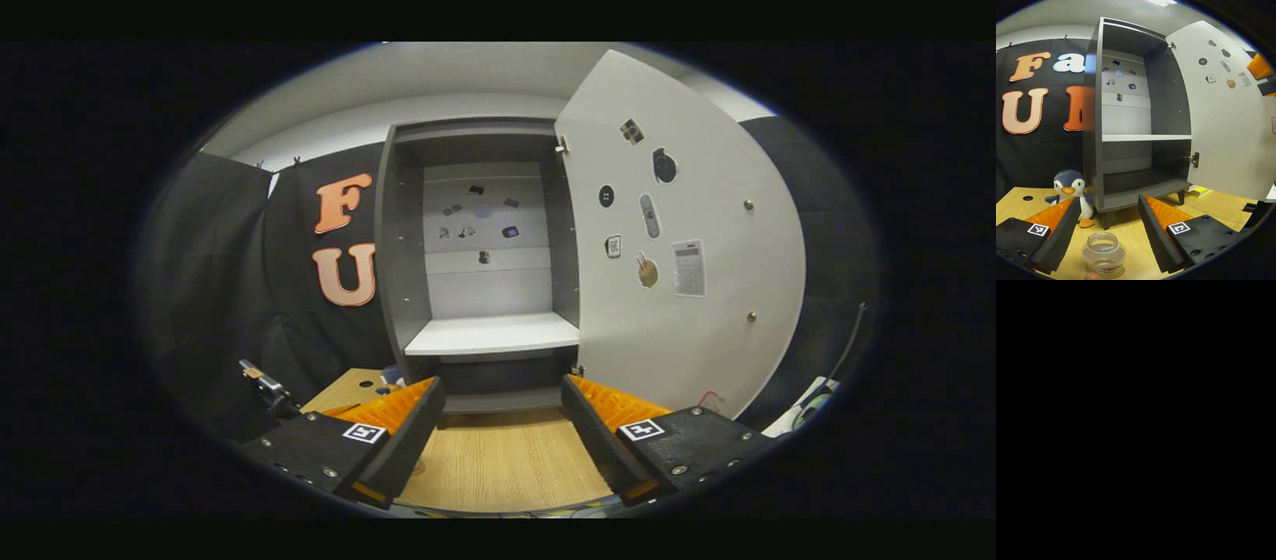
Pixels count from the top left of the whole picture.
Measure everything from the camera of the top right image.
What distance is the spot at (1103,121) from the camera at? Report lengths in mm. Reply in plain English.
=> The range from the camera to the spot at (1103,121) is 531 millimetres.
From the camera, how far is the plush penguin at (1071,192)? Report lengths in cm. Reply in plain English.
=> The range from the camera to the plush penguin at (1071,192) is 27.6 centimetres.
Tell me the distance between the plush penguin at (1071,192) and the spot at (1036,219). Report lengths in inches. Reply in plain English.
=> The real-world distance between the plush penguin at (1071,192) and the spot at (1036,219) is approximately 9.8 inches.
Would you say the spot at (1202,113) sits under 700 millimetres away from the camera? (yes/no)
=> Yes
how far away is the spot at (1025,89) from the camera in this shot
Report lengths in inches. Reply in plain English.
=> The z-distance from the camera to the spot at (1025,89) is 17.7 inches.
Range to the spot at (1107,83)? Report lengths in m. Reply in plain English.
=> From the lens, the spot at (1107,83) is about 0.546 metres away.
